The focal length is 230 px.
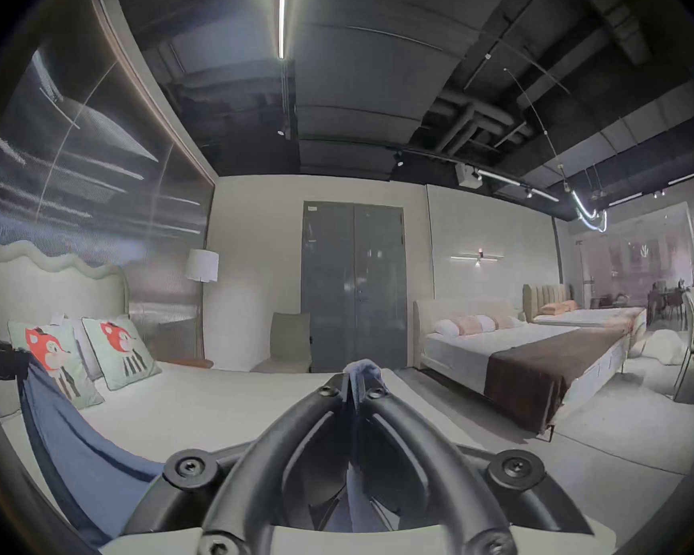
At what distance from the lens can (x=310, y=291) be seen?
2.96m

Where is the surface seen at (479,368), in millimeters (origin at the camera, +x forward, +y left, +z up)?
(1638, -1129, -786)

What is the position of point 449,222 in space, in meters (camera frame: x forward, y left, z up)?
(3.339, -1.646, 0.885)

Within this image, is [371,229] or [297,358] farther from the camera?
[371,229]

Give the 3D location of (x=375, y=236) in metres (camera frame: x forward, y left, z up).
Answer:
(3.165, -0.402, 0.584)

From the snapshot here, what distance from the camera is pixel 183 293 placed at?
222.1 centimetres

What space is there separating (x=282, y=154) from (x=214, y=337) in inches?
111.72

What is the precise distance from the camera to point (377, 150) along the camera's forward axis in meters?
2.57

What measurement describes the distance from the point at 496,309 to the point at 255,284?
11.635ft

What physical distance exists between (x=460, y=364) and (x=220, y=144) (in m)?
4.61

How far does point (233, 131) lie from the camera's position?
3082 millimetres

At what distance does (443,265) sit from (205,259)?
123.50 inches

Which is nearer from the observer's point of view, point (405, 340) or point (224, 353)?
point (224, 353)

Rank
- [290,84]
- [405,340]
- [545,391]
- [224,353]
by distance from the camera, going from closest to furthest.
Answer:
1. [545,391]
2. [290,84]
3. [224,353]
4. [405,340]

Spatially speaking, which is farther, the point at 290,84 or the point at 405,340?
the point at 405,340

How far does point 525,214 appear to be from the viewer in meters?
3.65

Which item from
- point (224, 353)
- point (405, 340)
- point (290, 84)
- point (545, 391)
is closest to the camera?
point (545, 391)

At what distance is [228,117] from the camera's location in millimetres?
2747

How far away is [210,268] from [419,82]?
105.98 inches

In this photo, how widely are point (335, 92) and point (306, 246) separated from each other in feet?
6.31

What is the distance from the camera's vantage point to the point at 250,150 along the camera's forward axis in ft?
10.05

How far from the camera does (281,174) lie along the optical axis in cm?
308.1

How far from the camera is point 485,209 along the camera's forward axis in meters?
3.49
